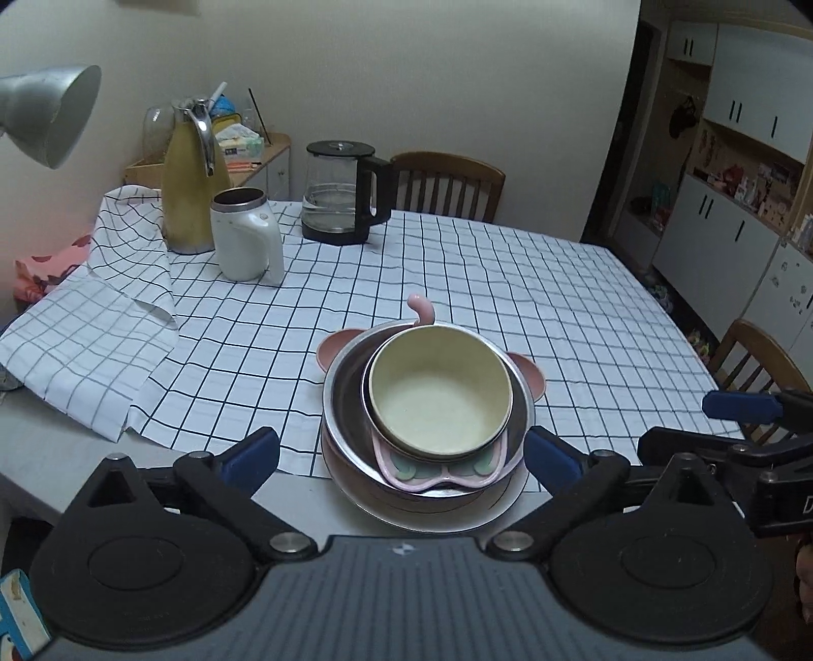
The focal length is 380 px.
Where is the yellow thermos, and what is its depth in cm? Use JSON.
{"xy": [191, 178], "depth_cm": 53.7}
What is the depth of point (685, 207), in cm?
208.2
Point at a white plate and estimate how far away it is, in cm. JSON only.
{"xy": [432, 519], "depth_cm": 29.2}
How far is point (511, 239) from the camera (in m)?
0.85
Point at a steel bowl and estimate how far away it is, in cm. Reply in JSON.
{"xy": [346, 402], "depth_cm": 31.5}
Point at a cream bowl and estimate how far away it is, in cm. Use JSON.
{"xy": [440, 394], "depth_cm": 33.1}
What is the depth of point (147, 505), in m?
0.06
